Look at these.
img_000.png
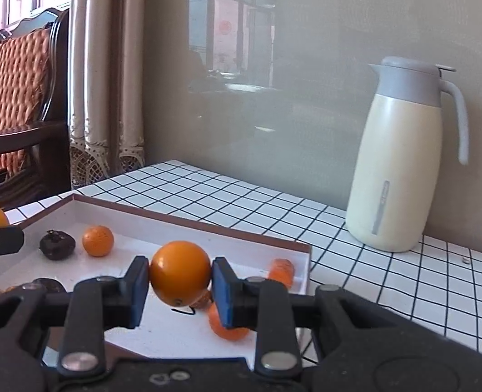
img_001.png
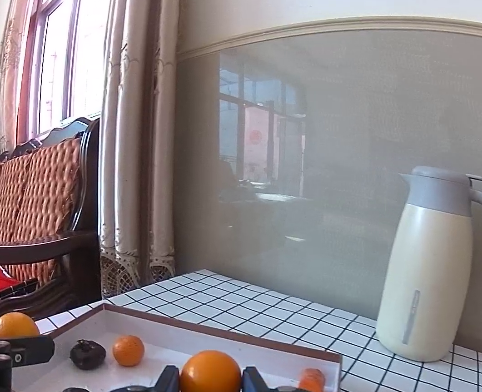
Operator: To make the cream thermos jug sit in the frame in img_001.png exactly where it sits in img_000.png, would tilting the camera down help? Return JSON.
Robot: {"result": "yes"}
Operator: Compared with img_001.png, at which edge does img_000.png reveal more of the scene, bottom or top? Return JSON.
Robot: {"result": "bottom"}
